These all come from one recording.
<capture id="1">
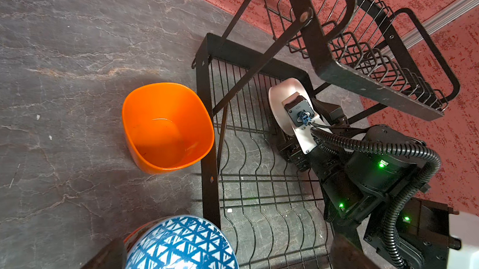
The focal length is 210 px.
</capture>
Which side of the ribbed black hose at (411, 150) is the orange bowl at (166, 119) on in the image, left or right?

left

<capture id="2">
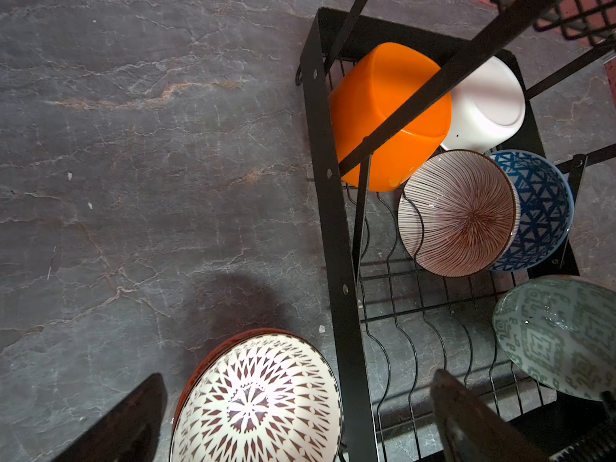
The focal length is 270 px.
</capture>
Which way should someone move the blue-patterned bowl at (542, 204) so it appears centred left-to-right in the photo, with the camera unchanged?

left

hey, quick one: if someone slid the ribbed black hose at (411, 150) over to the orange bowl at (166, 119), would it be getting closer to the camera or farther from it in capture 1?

farther

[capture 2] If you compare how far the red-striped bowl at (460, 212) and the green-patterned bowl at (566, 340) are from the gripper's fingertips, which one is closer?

red-striped bowl

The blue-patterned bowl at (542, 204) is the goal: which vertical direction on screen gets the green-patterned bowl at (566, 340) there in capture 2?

up

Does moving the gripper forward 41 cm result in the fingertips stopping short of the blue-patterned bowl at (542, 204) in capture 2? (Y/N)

N

